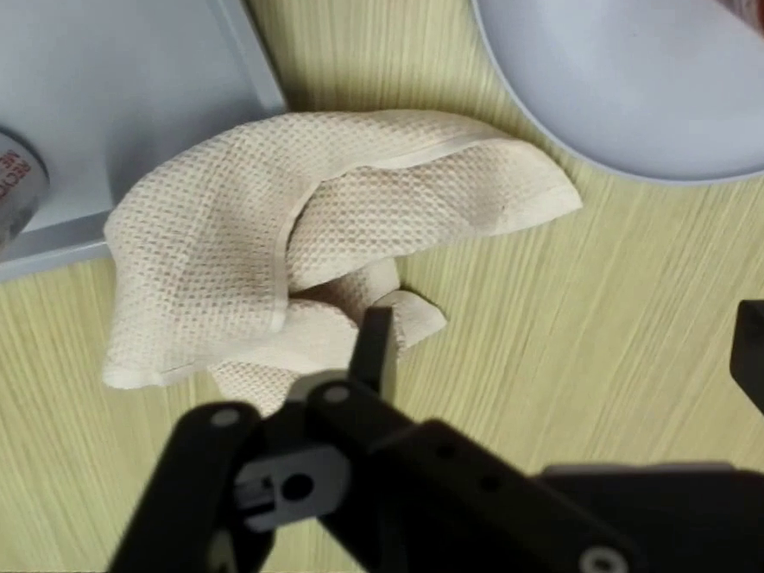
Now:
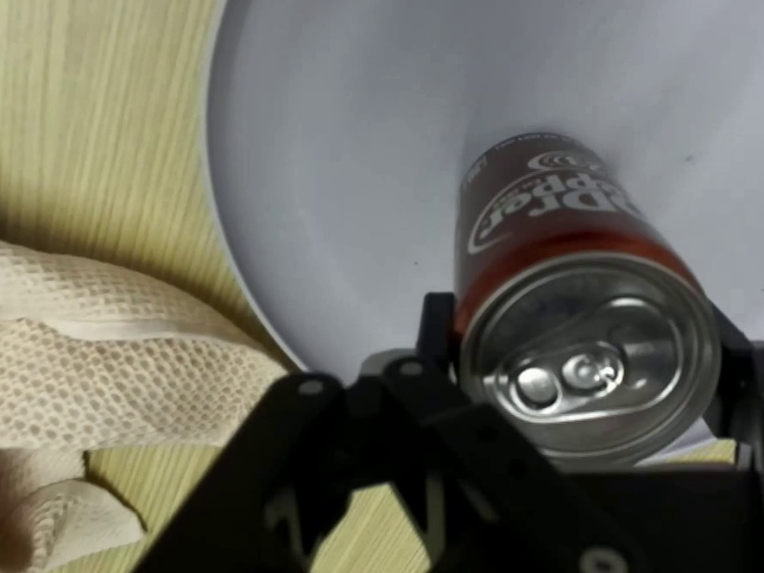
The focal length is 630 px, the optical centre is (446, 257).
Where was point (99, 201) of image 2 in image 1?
[381, 61]
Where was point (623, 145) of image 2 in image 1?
out of view
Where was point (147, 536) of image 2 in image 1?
[449, 322]
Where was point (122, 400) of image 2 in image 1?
[445, 206]
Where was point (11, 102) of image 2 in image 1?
[305, 1]
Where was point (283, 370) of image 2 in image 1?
[545, 155]
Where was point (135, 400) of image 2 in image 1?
[453, 204]
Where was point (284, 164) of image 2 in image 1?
out of view
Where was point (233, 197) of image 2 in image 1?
[494, 23]
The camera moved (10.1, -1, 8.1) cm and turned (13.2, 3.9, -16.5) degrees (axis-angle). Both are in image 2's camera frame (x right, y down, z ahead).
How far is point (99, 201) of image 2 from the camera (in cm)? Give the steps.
Same point in image 1: (381, 61)
Lens distortion: small
Without the rotation = (381, 61) rotated by (-13.2, -3.9, 16.5) degrees = (378, 194)
Parallax in x = 378 - 99 = 279 px
Pixels from centre = 378 - 446 = -68 px
Depth = (focal length · move right - pixels from centre · move ahead) / parallax = (630 · 10.1 - (-68) · 8.1) / 279 = (6363 - (-550.8)) / 279 = 6913.8 / 279 = 24.8 cm
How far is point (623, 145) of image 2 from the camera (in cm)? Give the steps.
Same point in image 1: out of view, so can't triangulate
Estimated depth ≈ 23.0 cm
